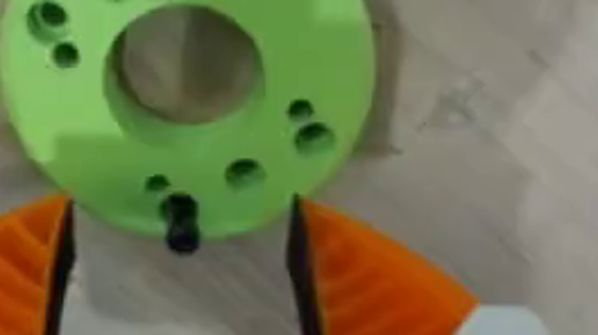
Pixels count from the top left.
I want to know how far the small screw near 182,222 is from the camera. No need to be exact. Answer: 0.21 m
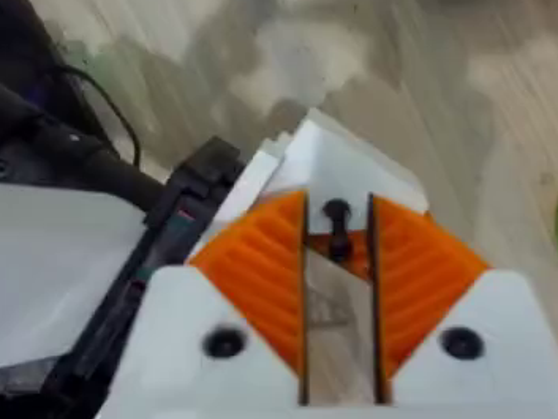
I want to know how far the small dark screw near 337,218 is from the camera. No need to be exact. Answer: 0.20 m
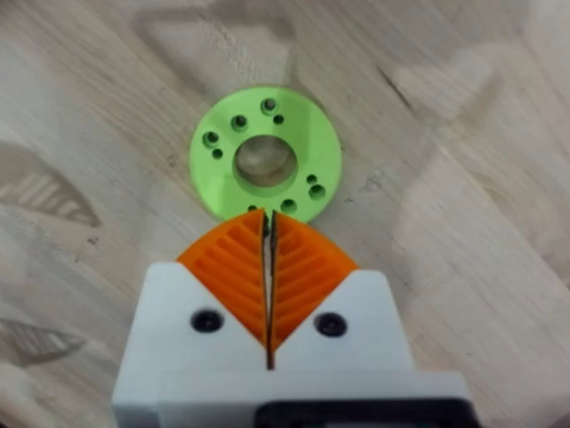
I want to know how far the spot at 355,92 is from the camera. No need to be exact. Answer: 0.26 m
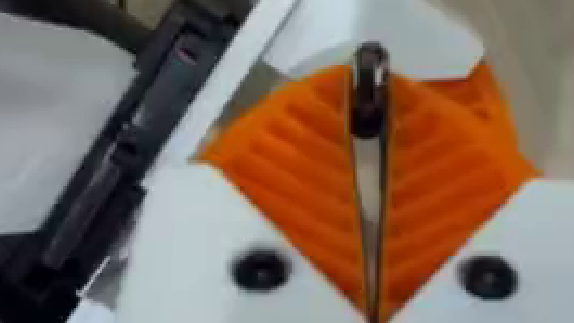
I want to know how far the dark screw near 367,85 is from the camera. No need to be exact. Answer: 0.17 m
